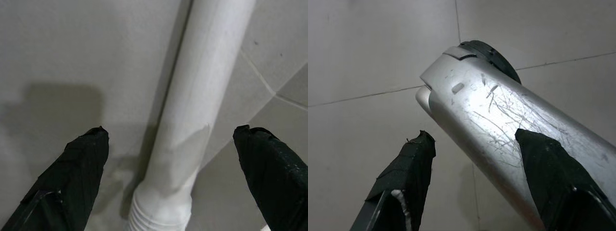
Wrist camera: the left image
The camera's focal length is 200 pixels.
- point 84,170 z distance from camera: 2.9 inches
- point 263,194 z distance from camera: 3.1 inches
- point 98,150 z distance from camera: 3.5 inches
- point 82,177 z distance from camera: 2.8 inches
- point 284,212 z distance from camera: 2.6 inches
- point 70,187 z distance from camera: 2.5 inches
